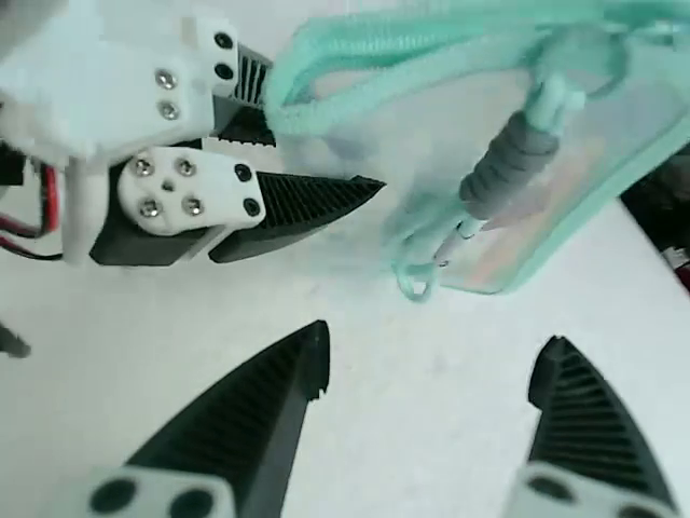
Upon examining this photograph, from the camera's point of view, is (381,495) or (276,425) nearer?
(276,425)

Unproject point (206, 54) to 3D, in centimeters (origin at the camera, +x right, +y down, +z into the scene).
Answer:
(-4.4, -5.9, 14.1)

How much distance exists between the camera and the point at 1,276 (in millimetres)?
273

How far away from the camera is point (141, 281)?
0.980ft

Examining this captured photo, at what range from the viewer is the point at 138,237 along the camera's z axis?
4.94 inches

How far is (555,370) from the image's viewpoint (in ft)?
0.377

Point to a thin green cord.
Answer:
(415, 283)

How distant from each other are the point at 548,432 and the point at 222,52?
135mm

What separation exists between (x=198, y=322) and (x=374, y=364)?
0.396ft

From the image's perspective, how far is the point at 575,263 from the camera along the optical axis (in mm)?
437

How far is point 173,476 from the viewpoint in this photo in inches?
3.17

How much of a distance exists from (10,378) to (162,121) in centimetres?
21.6

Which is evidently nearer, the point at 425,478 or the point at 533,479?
the point at 533,479

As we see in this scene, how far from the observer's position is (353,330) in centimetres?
33.9

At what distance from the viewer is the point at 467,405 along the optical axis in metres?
0.355

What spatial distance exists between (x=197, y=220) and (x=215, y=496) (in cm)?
7.4

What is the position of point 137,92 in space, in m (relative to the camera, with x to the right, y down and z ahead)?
(-0.053, -0.040, 0.118)

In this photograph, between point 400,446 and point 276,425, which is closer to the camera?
point 276,425
